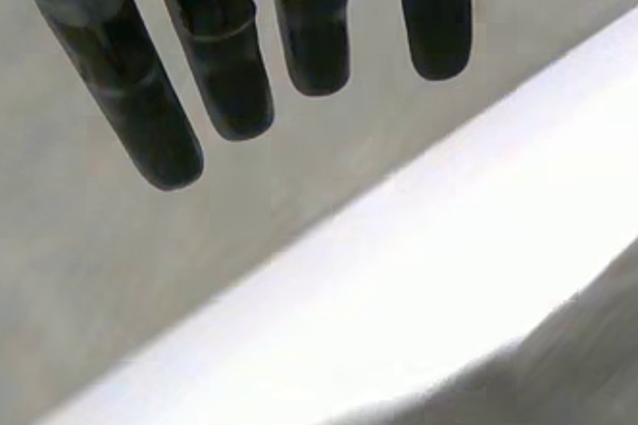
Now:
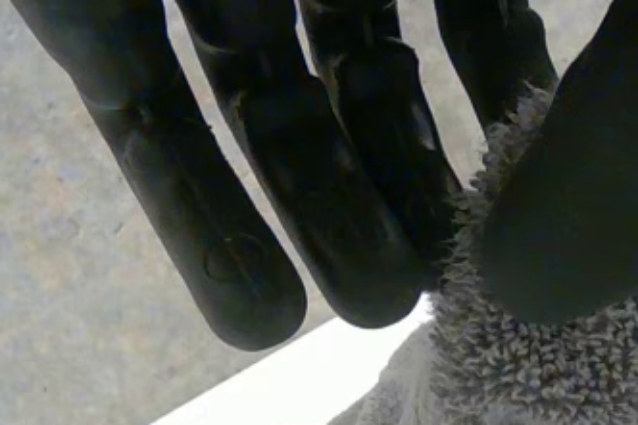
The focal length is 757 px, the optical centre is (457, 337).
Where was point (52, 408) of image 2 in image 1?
[123, 288]
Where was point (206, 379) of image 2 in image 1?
[261, 252]
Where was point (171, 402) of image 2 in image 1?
[231, 276]
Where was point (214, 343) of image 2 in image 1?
[264, 217]
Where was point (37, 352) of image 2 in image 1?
[103, 236]
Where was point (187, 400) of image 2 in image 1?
[245, 273]
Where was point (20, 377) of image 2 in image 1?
[90, 261]
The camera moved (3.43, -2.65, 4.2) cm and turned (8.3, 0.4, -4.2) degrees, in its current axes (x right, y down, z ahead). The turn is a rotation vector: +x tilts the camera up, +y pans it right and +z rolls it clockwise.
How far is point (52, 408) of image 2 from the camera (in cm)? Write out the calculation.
In image 1: (123, 288)
Lens distortion: small
With the camera's turn undone = (123, 288) rotated by (-8.3, -0.4, 4.2) degrees = (118, 373)
Shift in x = 118 - 52 = 66 px
Pixels from centre = 118 - 457 = -339 px
Depth = (focal length * move right - pixels from centre * move ahead) / shift = (757 * 3.43 - (-339) * 4.2) / 66 = (2596.51 - (-1423.8)) / 66 = 4020.31 / 66 = 60.9 cm
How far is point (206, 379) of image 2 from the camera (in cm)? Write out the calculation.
In image 1: (261, 252)
Lens distortion: small
With the camera's turn undone = (261, 252) rotated by (-8.3, -0.4, 4.2) degrees = (259, 348)
Shift in x = 259 - 206 = 53 px
Pixels from centre = 259 - 457 = -198 px
Depth = (focal length * move right - pixels from centre * move ahead) / shift = (757 * 3.43 - (-198) * 4.2) / 53 = (2596.51 - (-831.6)) / 53 = 3428.11 / 53 = 64.7 cm
